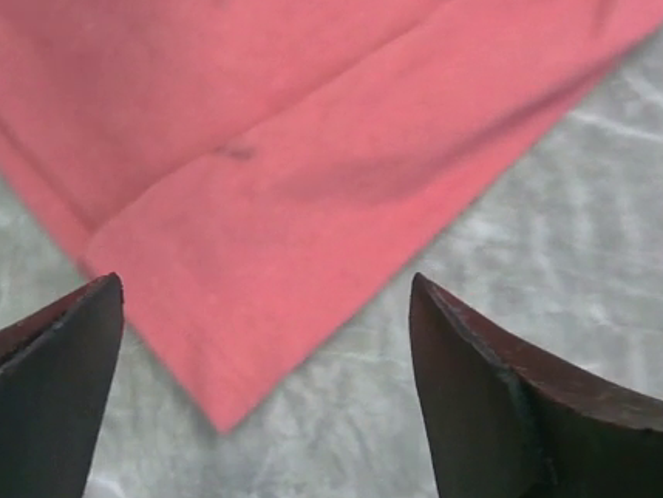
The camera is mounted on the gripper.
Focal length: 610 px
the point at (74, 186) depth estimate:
9.3 inches
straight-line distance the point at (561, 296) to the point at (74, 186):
9.1 inches
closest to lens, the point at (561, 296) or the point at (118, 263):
the point at (118, 263)
